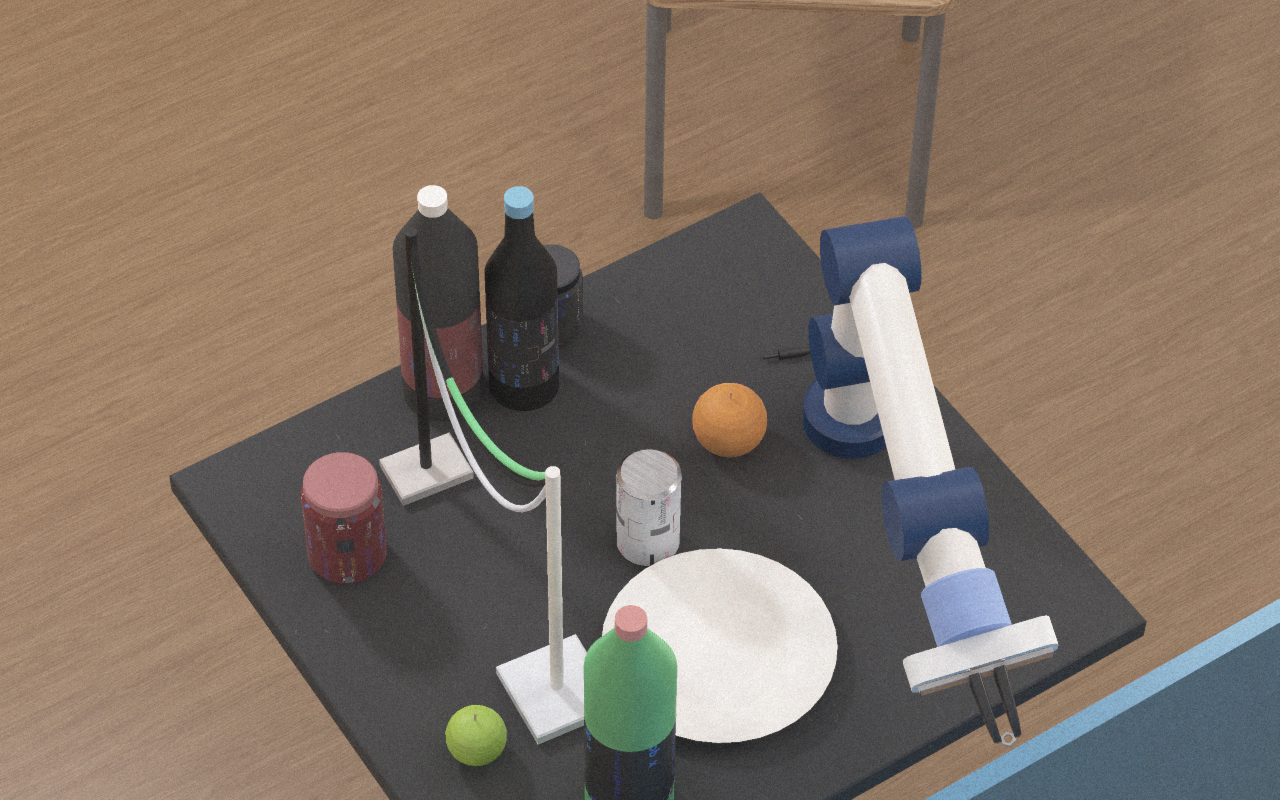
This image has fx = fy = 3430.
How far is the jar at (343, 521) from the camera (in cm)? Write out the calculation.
Actual size ≈ 14.0 cm
Opposite edges: (337, 453), (349, 582)
Apparent size = √((349 - 337)² + (582 - 453)²) = 130 px
Depth = focal length · actual size / apparent size = 3430 · 14.0 / 130 = 369.4 cm
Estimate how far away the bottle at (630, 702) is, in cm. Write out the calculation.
Actual size ≈ 8.6 cm
Opposite edges: (584, 702), (676, 702)
Apparent size = 676 - 584 = 92 px
Depth = focal length · actual size / apparent size = 3430 · 8.6 / 92 = 320.6 cm
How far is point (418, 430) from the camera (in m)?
3.585
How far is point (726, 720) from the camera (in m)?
3.440
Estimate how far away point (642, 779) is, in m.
3.284
